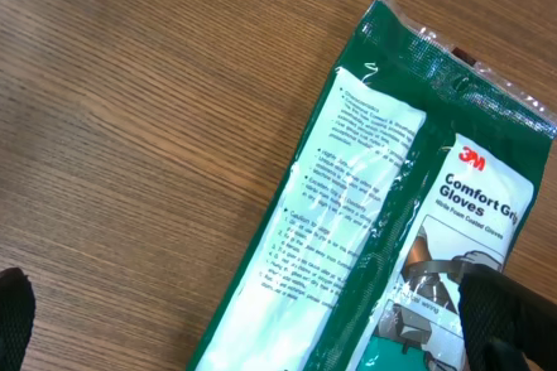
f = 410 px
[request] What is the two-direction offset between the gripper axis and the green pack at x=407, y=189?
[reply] right 8.4 cm, down 3.9 cm
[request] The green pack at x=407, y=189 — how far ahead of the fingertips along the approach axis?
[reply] about 10.6 cm
